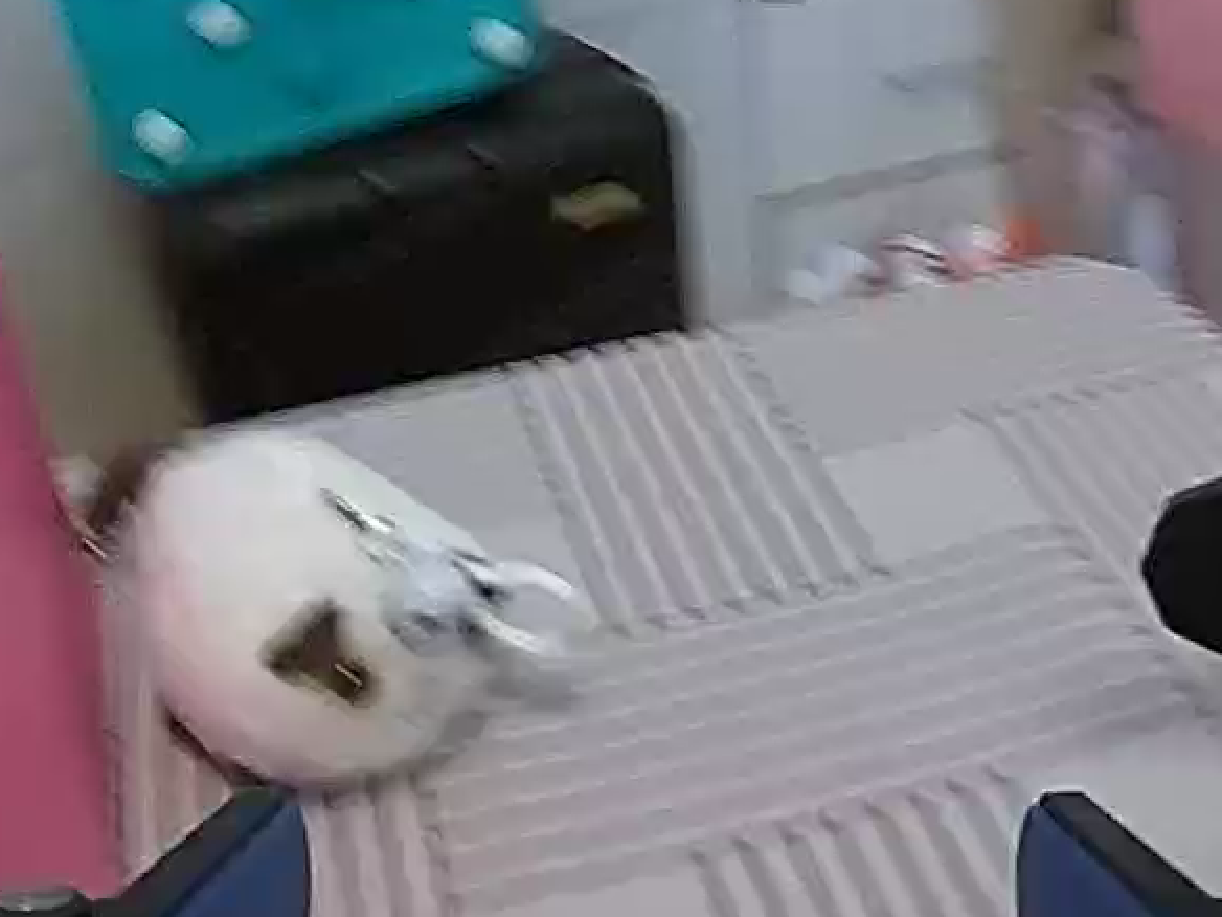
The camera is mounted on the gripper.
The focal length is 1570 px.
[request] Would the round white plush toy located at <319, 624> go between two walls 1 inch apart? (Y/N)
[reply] N
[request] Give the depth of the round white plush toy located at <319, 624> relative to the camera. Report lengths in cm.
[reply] approx. 31.2 centimetres
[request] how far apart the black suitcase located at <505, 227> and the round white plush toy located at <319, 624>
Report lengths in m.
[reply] approx. 0.673 metres
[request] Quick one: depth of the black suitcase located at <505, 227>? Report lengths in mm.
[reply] approx. 961 millimetres
